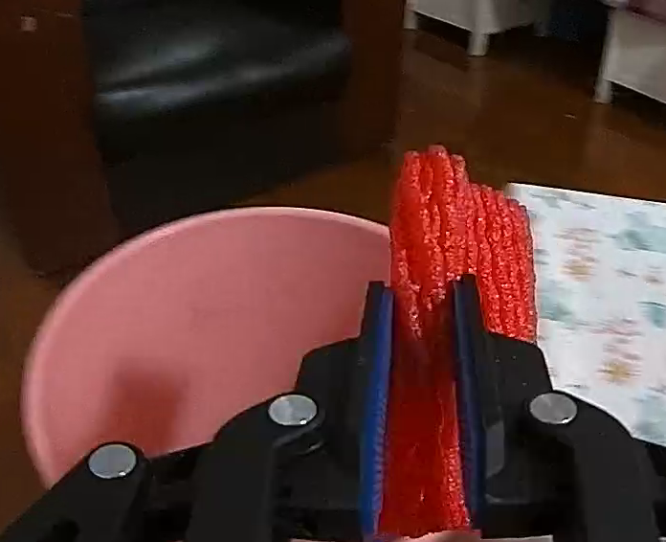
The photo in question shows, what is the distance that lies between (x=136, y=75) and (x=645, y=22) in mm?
1389

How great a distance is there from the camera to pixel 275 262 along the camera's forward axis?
1.182 feet

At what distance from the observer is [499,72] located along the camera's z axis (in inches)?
73.79

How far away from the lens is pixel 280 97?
1111mm

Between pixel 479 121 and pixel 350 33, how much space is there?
22.98 inches

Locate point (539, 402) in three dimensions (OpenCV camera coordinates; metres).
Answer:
(0.030, 0.021, 0.083)

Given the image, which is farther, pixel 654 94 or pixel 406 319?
pixel 654 94

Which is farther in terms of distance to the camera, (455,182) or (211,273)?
(211,273)

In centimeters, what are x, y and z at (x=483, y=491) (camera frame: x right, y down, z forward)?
(1.9, 3.1, 7.4)

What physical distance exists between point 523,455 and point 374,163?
1346mm

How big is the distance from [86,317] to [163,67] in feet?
2.68

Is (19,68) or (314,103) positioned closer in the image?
(19,68)

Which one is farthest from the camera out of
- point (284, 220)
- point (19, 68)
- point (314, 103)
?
point (314, 103)

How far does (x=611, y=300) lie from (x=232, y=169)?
0.94 metres

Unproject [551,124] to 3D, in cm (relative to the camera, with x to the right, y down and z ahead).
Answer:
(62.9, -41.3, 158.0)

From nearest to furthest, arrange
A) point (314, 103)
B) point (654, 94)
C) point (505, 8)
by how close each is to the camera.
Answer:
1. point (314, 103)
2. point (654, 94)
3. point (505, 8)

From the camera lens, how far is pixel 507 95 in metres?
1.72

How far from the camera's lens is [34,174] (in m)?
0.92

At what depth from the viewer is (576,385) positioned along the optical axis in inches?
11.36

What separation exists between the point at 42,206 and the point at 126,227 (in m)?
0.18

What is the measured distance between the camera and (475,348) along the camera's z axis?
0.320 feet

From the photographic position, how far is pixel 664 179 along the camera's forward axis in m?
1.34

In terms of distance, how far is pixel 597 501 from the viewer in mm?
65
